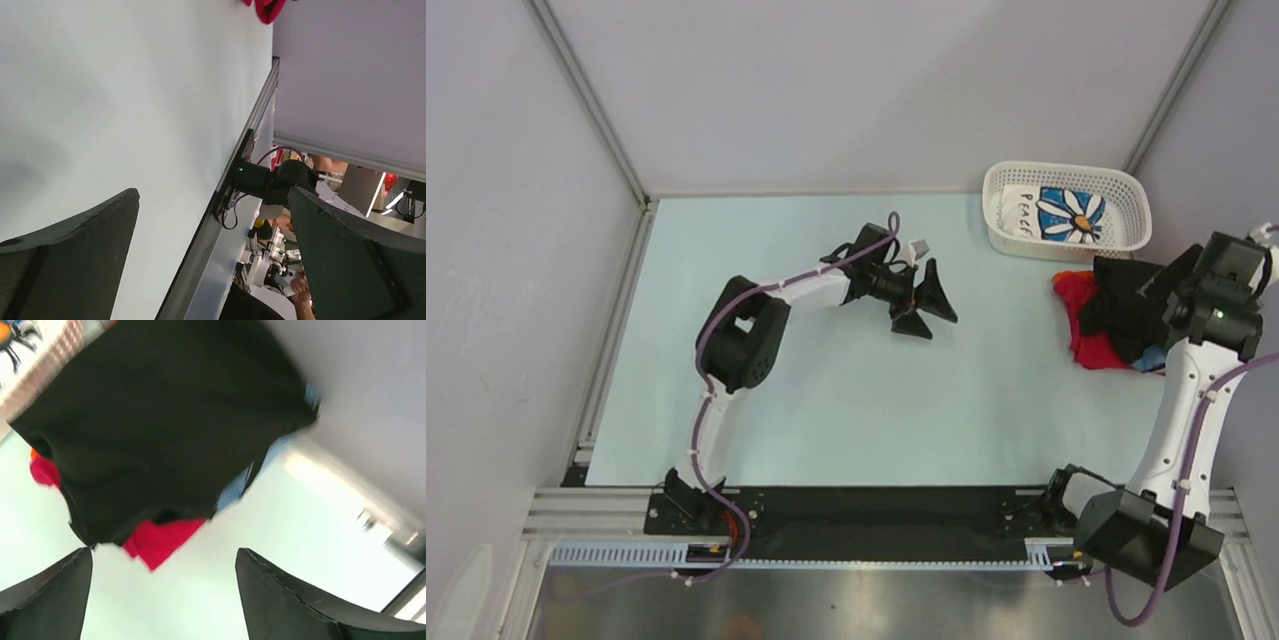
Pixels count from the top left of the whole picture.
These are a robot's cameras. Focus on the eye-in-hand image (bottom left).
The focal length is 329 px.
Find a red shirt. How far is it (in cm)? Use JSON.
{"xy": [165, 543], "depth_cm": 35.7}
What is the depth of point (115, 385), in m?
0.28
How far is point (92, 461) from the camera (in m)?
0.27
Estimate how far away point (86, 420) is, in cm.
27.4
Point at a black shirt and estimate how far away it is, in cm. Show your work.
Pixel: (163, 422)
Edge pixels: (65, 499), (271, 333)
Apparent span = √((271 − 65)² + (499 − 333)²) = 265 px
True span ≈ 22.4 cm
Depth = focal length × true span ÷ apparent span = 329 × 22.4 ÷ 265 = 27.8 cm
